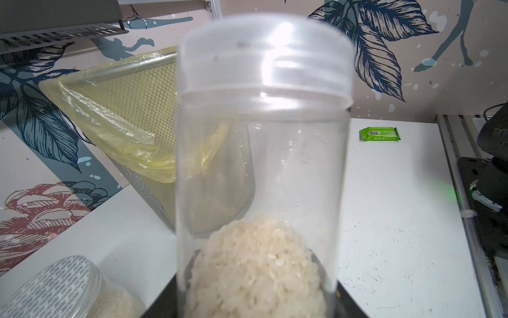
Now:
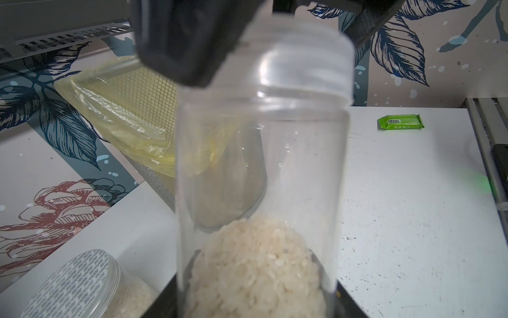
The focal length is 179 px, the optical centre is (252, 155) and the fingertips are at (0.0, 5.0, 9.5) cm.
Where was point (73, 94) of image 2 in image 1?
[60, 96]
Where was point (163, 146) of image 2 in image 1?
[151, 151]
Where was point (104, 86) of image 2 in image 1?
[93, 89]
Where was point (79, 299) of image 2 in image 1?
[56, 308]
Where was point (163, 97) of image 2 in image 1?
[154, 102]
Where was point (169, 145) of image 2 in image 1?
[158, 149]
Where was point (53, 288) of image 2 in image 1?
[26, 297]
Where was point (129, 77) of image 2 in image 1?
[120, 82]
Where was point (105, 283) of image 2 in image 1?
[85, 290]
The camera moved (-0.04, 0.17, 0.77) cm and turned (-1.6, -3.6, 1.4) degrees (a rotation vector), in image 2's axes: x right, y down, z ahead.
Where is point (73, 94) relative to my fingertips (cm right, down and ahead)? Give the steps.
Same point in image 1: (60, 96)
Lens distortion: small
With the camera's turn undone = (60, 96) rotated by (1.6, 3.6, -1.4) degrees = (80, 99)
Parallax in x = 80 - 73 = 7 px, too small to triangulate
Depth ~ 17.5 cm
Right of the camera ~ -17.7 cm
Down from the camera ~ -5.6 cm
From the fingertips = (right, down, depth) - fingertips = (-17.7, -5.6, 17.5) - (0.0, 5.0, 9.5) = (-17.7, -10.6, 8.0) cm
Would closing now pinch that exact spot? no
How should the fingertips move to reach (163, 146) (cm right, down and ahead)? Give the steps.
Same point in image 1: (151, 151)
Lens distortion: small
With the camera's turn undone = (151, 151) rotated by (1.6, 3.6, -1.4) degrees = (165, 148)
Parallax in x = 165 - 163 = 2 px, too small to triangulate
Depth ~ 21.0 cm
Right of the camera ~ -10.5 cm
Down from the camera ~ -0.9 cm
From the fingertips = (right, down, depth) - fingertips = (-10.5, -0.9, 21.0) - (0.0, 5.0, 9.5) = (-10.5, -5.9, 11.5) cm
Would closing now pinch that exact spot? no
